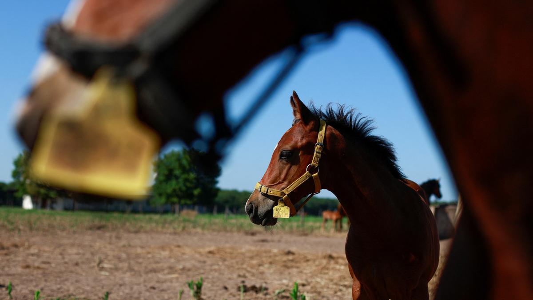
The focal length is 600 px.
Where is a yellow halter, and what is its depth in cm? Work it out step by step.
Location: (300, 180)
Endpoints: (274, 217), (324, 121)
Apparent span = √((324 - 274)² + (217 - 121)²) = 108 px
True span ≈ 37.0 cm
Depth = focal length · true span / apparent span = 600 · 37.0 / 108 = 205.6 cm
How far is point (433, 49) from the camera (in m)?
1.045
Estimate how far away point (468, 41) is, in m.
1.035
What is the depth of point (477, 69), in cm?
103.9
